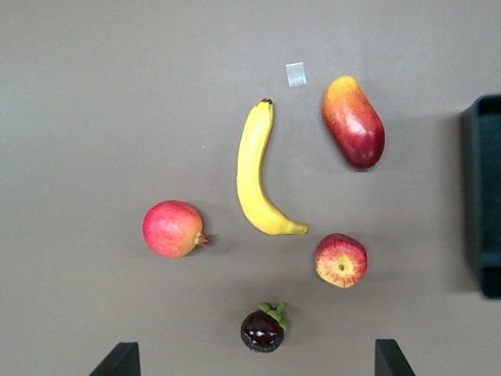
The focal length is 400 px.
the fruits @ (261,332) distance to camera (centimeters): 53.9
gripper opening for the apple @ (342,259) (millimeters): 70
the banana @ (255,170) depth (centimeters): 53.5
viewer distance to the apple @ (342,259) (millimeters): 511
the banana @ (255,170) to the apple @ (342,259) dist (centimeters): 16.2
